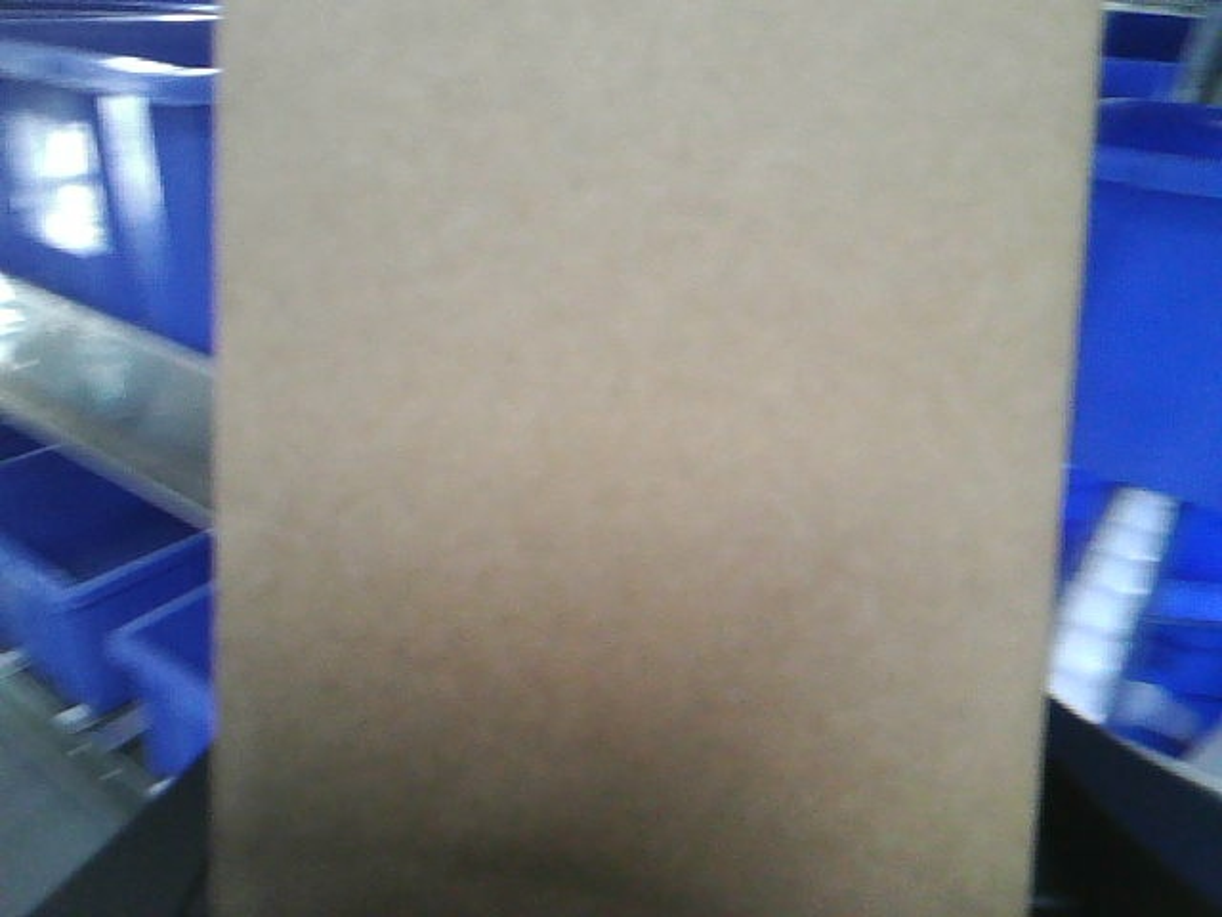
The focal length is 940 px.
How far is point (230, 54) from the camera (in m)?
0.072
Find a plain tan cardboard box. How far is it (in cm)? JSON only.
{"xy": [640, 461], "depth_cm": 7.2}
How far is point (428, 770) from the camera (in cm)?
7.5
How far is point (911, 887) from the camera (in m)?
0.073
